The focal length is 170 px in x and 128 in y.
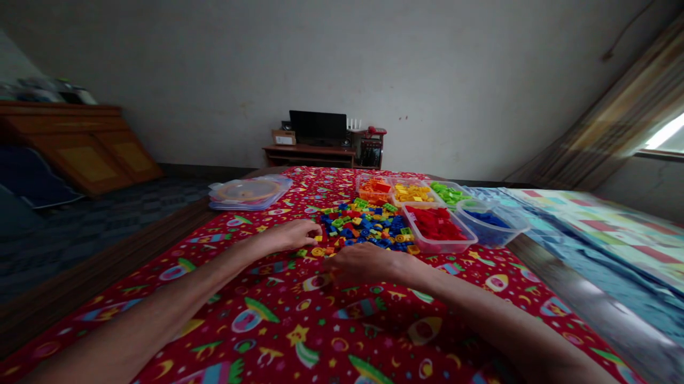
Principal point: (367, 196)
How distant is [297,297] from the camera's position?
0.25 meters

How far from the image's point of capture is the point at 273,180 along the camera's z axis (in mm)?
553

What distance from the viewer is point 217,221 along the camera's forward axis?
1.320ft

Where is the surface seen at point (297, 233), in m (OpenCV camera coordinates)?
(-0.121, 0.085, 0.292)

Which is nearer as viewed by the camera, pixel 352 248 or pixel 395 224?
pixel 352 248

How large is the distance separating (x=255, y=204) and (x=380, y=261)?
0.41 meters

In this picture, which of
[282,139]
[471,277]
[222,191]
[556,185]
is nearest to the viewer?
[471,277]

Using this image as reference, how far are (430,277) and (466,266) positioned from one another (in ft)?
0.61

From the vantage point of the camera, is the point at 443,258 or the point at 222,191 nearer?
the point at 443,258

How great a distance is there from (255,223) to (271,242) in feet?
0.63

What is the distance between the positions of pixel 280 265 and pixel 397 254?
22.0 centimetres

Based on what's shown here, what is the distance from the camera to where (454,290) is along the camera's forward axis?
19.6cm

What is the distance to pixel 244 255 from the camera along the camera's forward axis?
0.23 meters

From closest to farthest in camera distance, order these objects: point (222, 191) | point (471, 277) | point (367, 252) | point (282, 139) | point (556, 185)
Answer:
point (367, 252) < point (471, 277) < point (222, 191) < point (282, 139) < point (556, 185)

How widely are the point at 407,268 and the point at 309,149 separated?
1.70 metres

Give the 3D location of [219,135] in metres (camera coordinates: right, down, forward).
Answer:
(-1.578, -0.866, 1.787)

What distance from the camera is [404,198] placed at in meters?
0.52

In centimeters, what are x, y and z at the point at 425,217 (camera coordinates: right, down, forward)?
(13.4, 6.1, 38.6)

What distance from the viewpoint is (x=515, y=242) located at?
1.356 feet

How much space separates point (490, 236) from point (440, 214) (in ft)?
0.41

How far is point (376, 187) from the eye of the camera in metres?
0.54

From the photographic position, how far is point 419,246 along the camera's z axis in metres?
0.34

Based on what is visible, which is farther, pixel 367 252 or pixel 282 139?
pixel 282 139
